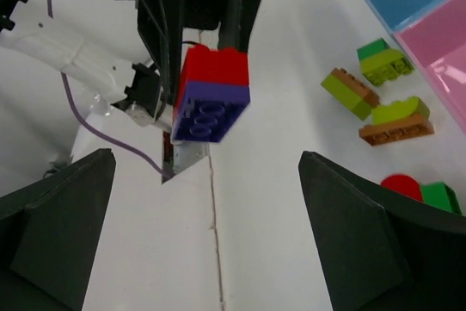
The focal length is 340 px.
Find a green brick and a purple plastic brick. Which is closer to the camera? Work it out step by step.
Green brick: at (438, 195), depth ~ 28.5 cm
Purple plastic brick: at (211, 107), depth ~ 17.2 cm
Comparison: 17.2 < 28.5
Closer: purple plastic brick
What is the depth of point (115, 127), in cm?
94.3
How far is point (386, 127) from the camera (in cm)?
34.3
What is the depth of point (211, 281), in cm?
46.3
